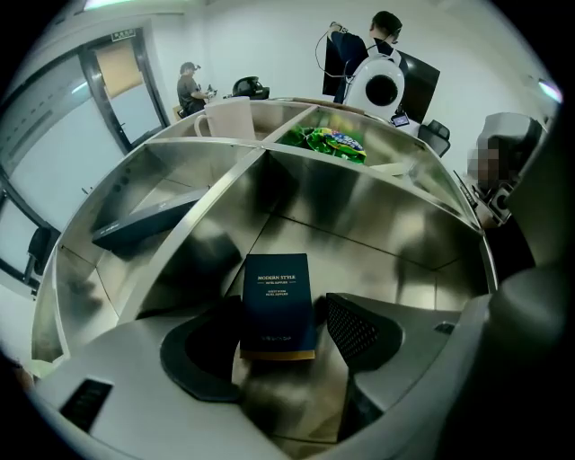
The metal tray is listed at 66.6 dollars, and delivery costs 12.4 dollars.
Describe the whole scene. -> A gripper reaches into a shiny metal tray with compartments, with a dark box between its jaws. Other compartments hold a mug, a green package and a long dark box. People and a glass door can be seen in the white-walled room behind.
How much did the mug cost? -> I can't tell from the photo.
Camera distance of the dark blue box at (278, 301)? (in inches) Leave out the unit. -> 3.9
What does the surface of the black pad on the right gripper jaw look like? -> It has a textured pattern of small raised dots or bumps.
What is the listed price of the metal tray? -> 66.6 dollars
